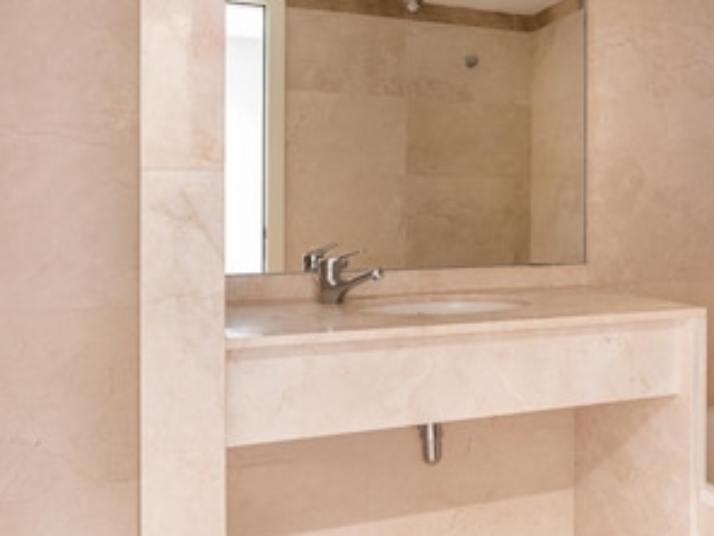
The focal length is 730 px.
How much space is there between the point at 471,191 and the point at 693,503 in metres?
1.00

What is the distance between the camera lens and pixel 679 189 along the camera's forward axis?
218cm

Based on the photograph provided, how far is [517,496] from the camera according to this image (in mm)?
2113

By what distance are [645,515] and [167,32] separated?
5.21 ft

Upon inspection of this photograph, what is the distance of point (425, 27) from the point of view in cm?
199

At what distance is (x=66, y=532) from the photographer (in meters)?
1.82

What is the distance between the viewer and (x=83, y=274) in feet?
5.82

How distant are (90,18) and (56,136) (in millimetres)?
277

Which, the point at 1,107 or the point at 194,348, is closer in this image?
the point at 194,348

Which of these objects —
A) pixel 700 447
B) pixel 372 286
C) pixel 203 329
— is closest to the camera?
pixel 203 329

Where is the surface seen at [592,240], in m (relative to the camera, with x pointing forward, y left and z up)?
(2.11, -0.71, 0.08)

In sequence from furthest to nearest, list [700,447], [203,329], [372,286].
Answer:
[372,286] > [700,447] > [203,329]

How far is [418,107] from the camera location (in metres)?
2.01

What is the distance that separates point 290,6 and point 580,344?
3.69ft

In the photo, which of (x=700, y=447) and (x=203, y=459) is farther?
(x=700, y=447)

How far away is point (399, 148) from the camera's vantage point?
6.57 ft

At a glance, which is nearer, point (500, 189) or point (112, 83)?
point (112, 83)

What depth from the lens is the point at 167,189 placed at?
1271 mm

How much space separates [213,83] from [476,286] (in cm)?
104

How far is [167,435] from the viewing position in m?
1.32

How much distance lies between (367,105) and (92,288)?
2.66 ft

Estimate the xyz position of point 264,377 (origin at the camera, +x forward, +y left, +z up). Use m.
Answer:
(1.42, 0.16, -0.20)

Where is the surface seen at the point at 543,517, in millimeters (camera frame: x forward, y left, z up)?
(2140, -561, -736)
